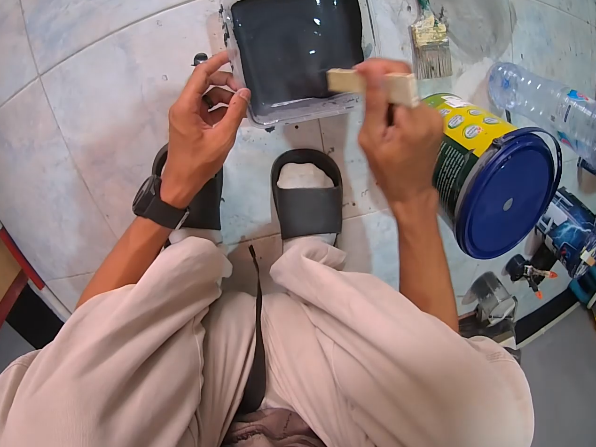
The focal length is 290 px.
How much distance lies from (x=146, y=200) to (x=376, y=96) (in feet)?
0.788

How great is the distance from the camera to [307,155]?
0.417 m

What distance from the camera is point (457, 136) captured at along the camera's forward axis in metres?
0.309

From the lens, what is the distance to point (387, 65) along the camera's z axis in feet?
0.633

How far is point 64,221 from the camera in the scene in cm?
41.7

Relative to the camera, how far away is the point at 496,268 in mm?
709

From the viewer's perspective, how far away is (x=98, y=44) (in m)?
0.268

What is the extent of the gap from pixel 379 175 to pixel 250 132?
218mm

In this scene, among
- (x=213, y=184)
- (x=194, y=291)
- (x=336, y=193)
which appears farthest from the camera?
(x=336, y=193)

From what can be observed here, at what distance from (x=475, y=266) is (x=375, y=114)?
0.650 metres

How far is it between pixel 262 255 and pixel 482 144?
15.94 inches

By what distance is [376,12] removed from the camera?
0.310 meters

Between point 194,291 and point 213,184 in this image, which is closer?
point 194,291

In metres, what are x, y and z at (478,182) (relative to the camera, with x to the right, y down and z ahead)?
(0.195, -0.042, 0.267)

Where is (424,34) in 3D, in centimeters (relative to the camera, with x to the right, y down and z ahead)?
(18.6, -26.5, 32.0)

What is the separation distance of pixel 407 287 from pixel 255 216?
0.268m

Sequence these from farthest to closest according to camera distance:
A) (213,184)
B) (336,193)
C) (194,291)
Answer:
1. (336,193)
2. (213,184)
3. (194,291)

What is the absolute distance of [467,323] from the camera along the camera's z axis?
0.803m

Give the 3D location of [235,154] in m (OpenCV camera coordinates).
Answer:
(-0.090, -0.100, 0.407)

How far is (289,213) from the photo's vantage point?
43.5 cm

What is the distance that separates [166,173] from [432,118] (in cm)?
26.1

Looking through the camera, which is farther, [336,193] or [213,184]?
[336,193]
